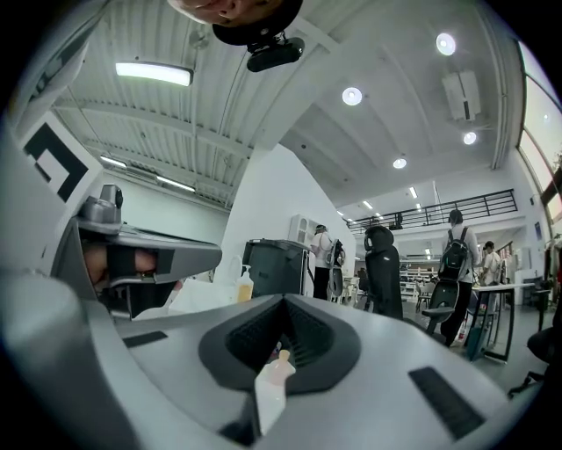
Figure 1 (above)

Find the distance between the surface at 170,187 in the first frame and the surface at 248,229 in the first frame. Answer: 4.33 meters
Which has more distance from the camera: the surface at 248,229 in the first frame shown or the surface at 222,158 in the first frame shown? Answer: The surface at 222,158 in the first frame shown
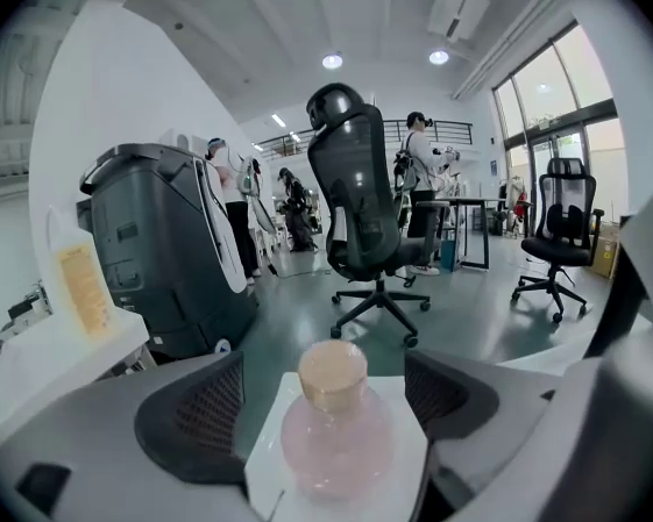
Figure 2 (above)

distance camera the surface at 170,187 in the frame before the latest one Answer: 3.69 meters
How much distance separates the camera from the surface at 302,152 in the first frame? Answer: 5.62 meters
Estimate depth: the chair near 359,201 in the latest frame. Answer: 0.75 meters
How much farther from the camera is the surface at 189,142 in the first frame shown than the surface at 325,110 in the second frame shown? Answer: 1.44 meters
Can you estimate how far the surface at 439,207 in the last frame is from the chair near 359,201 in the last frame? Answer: 0.37 meters
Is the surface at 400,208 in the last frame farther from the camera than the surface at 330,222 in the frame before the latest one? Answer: No
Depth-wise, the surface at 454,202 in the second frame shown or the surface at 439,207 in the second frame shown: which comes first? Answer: The surface at 439,207 in the second frame shown
